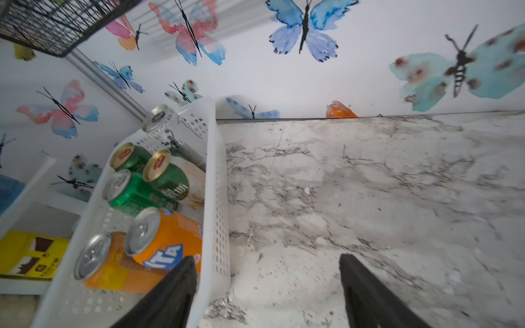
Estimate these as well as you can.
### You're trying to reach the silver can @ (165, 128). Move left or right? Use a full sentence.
Relative to the end effector, the silver can @ (165, 128) falls on the left.

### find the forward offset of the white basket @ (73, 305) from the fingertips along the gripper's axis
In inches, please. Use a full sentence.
For the fingertips to be even with the white basket @ (73, 305), the arm must advance 3.4 inches.

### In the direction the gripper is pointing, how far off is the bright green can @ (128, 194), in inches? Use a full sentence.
The bright green can @ (128, 194) lies ahead of the gripper tips, along the gripper axis, by 6.6 inches.

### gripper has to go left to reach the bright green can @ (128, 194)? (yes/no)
Yes

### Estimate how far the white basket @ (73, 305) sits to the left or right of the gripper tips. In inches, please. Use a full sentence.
Measured sideways from the fingers, the position of the white basket @ (73, 305) is 10.8 inches left.

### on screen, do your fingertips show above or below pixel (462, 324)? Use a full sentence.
In the shot, the fingertips are above pixel (462, 324).

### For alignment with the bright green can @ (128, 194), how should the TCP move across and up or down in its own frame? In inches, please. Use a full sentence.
The sideways and vertical offset from the gripper's axis to the bright green can @ (128, 194) is 8.3 inches left and 3.1 inches down.

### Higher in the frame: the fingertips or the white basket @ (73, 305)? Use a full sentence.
The fingertips are higher in the frame.

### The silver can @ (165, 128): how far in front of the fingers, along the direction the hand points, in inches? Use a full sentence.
The approach depth from the fingertips to the silver can @ (165, 128) is about 8.4 inches.

